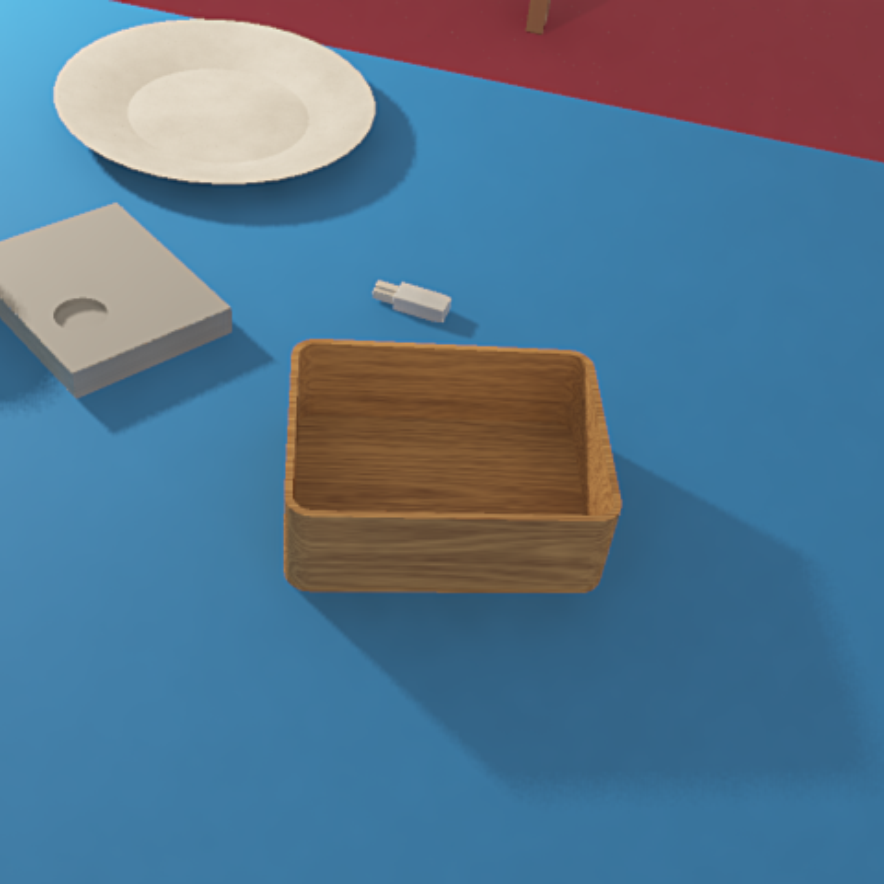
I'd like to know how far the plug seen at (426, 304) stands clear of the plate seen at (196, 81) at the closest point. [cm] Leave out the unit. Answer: 11.7
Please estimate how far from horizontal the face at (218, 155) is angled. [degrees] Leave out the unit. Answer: 4
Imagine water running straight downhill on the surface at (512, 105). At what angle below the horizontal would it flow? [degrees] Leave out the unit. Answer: 0
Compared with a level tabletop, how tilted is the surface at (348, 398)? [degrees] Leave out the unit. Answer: 90
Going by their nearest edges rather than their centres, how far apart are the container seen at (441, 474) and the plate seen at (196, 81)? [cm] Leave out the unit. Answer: 21.4
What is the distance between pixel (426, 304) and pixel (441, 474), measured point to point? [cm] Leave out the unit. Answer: 14.6
